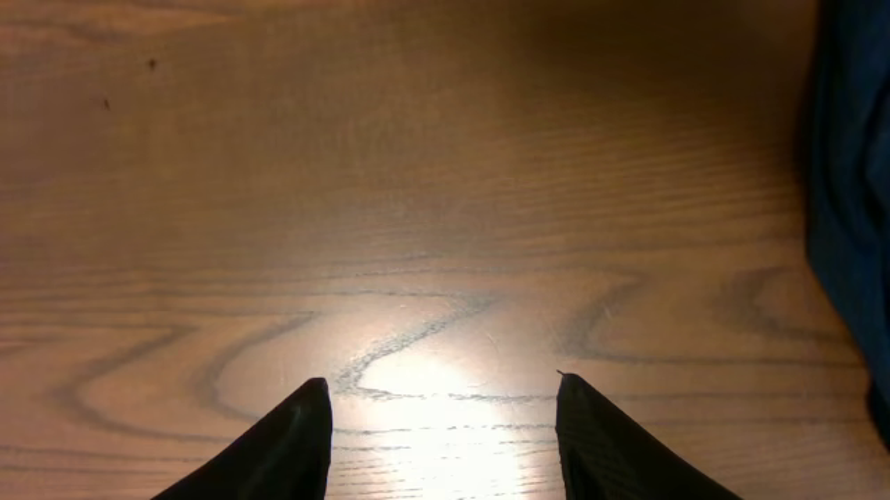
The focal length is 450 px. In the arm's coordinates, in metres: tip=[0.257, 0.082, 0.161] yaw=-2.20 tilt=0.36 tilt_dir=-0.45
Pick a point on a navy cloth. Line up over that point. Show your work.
Navy cloth: pixel (848, 138)
Spot straight below the gripper: (461, 285)
Offset right in the picture ~ 0.193 m
Offset up in the picture ~ 0.082 m
Picture right, in the arm's axes = (cos(yaw), sin(yaw)) = (cos(-2.20), sin(-2.20)) = (-0.589, -0.808)
Picture up, in the arm's axes = (-sin(yaw), cos(yaw)) = (0.808, -0.589)
Move = offset right * picture right + offset up * picture up = 0.193 * (-0.589, -0.808) + 0.082 * (0.808, -0.589) = (-0.047, -0.204) m
Goal = tip + move = (0.257, 0.082) + (-0.047, -0.204) = (0.210, -0.122) m
Distance to move = sqrt((-0.047)**2 + (-0.204)**2) = 0.209 m
Lined up before moving (within 0.02 m)? 0.209 >= 0.02, so no
